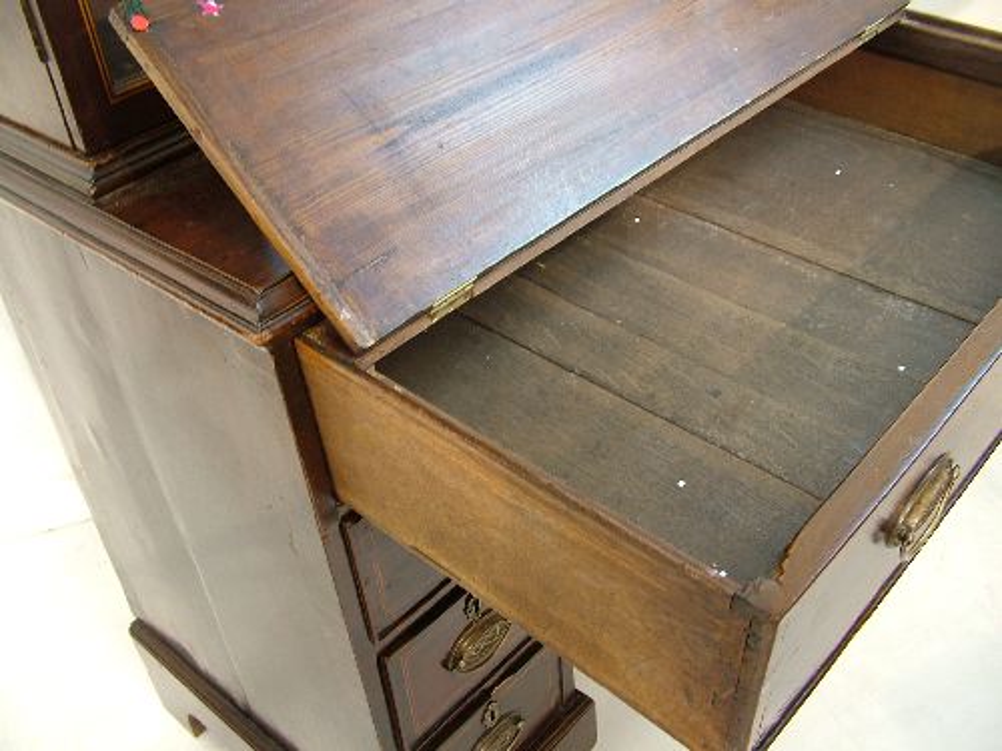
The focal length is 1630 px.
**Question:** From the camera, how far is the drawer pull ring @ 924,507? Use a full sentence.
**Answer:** Along the camera's viewing axis, the drawer pull ring @ 924,507 is 1.132 m out.

